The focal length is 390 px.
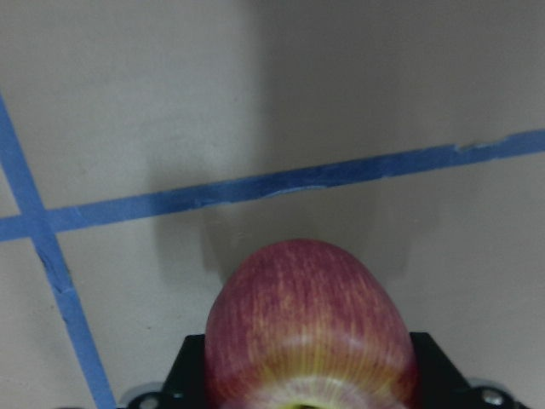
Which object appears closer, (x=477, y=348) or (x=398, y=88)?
(x=398, y=88)

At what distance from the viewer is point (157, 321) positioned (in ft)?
0.615

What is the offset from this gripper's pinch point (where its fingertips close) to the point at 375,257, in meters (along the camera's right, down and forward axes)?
(0.035, -0.033, 0.026)

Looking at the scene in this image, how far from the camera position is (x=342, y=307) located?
0.131 metres

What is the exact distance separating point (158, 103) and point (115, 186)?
3.9 centimetres

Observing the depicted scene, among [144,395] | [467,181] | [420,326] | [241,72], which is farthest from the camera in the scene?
[420,326]

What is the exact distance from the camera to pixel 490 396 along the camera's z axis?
10.3cm

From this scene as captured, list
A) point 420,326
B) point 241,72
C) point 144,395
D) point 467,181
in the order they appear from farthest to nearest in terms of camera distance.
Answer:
point 420,326
point 467,181
point 241,72
point 144,395

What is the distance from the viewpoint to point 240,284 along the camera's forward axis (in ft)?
0.477

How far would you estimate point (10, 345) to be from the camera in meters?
0.185

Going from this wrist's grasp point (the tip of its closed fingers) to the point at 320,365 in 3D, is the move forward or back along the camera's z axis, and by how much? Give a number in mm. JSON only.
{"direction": "back", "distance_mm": 40}

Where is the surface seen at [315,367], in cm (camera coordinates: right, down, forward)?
(1.2, 5.0, 12.1)

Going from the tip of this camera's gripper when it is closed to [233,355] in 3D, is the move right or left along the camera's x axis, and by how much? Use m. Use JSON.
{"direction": "left", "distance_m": 0.025}

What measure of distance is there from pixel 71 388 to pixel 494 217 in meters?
0.223

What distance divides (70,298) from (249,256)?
86 millimetres

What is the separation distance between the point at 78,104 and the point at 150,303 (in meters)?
0.093

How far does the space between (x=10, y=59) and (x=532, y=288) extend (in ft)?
0.836

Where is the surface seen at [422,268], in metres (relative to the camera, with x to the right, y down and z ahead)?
(0.071, 0.032, 0.191)

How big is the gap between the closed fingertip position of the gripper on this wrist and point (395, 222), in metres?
0.069

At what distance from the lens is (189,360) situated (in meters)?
0.129

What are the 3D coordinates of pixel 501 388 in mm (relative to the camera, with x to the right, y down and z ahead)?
(126, 103, 219)

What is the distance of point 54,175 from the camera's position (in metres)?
0.161

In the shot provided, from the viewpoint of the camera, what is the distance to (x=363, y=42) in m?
0.154

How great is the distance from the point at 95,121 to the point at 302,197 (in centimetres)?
9.0

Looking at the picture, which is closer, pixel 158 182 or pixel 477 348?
pixel 158 182

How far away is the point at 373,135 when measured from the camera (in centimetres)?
16.7

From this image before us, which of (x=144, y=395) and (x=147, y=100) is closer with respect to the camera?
(x=144, y=395)
